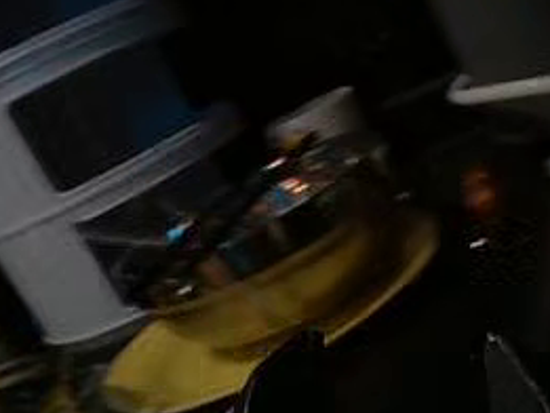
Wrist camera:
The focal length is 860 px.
| farther from lens, the surface at (x=241, y=243) or the surface at (x=60, y=100) | The surface at (x=60, y=100). |
| lens-to-surface at (x=201, y=374) distance | 482 mm. |
| the surface at (x=420, y=279) depth estimate | 477 mm. |
| sensor-to-surface at (x=72, y=336) distance | 670 mm. |
| depth of the surface at (x=131, y=241) | 539 mm. |
| the surface at (x=171, y=22) depth from viewpoint | 683 mm. |
| est. distance the surface at (x=201, y=374) to the surface at (x=131, y=241) | 105 mm. |
